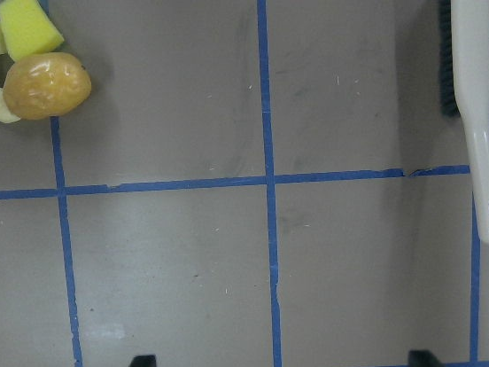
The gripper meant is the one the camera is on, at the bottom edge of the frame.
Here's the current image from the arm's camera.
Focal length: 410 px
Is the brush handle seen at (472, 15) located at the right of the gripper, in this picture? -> Yes.
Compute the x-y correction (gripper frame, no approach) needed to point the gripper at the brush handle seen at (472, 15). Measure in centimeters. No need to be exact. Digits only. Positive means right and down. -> 21, -23
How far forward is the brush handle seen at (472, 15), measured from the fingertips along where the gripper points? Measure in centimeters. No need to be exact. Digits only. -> 27
